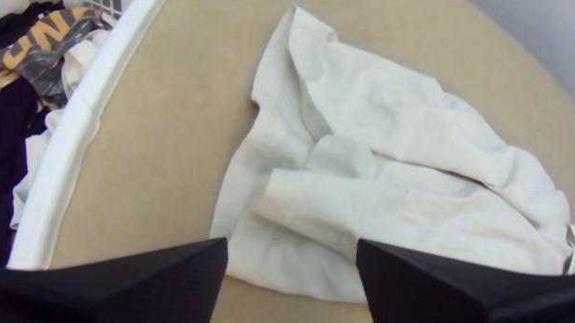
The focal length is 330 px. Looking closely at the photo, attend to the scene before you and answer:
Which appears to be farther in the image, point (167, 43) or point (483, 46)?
point (483, 46)

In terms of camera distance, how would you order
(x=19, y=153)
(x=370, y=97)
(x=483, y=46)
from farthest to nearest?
(x=483, y=46) > (x=19, y=153) > (x=370, y=97)

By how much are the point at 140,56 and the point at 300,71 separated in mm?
117

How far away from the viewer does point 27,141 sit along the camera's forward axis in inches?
10.36

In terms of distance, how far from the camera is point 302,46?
228 millimetres

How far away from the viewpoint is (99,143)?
0.18 meters

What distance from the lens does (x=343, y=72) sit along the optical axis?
0.797 ft

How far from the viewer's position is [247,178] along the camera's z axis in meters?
0.21

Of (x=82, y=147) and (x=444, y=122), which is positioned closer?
(x=82, y=147)

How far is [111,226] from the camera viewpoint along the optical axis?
6.86 inches

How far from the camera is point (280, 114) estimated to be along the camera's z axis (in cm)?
21.7

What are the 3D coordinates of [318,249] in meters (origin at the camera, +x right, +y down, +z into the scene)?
(0.021, 0.058, 0.211)

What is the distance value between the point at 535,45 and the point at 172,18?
0.69 m

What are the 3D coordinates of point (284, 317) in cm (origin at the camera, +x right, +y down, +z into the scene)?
(-0.2, 10.0, 19.2)

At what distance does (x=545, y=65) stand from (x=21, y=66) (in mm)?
951

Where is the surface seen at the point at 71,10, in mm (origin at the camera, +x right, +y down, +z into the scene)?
(-295, -205, 335)

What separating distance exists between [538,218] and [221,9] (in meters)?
0.34

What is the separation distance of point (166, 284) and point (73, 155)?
14.9 cm

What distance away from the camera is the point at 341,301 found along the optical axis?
20.6 cm

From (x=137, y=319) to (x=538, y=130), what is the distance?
1.616 feet

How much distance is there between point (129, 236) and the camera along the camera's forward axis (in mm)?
176

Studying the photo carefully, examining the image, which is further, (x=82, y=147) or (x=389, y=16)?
(x=389, y=16)

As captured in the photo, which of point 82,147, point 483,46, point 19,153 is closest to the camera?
point 82,147
